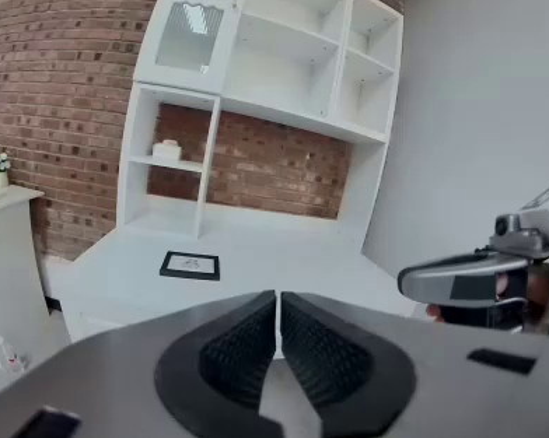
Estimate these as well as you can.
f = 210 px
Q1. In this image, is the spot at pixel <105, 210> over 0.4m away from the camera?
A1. Yes.

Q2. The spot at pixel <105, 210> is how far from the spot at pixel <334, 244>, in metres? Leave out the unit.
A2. 1.150

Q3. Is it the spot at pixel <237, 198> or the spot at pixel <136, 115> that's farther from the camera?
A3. spot at pixel <237, 198>

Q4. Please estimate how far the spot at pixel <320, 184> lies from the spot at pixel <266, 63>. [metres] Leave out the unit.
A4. 0.692

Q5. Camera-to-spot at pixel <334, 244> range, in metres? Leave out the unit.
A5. 1.009

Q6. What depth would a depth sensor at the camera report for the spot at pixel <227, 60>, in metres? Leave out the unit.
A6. 0.563

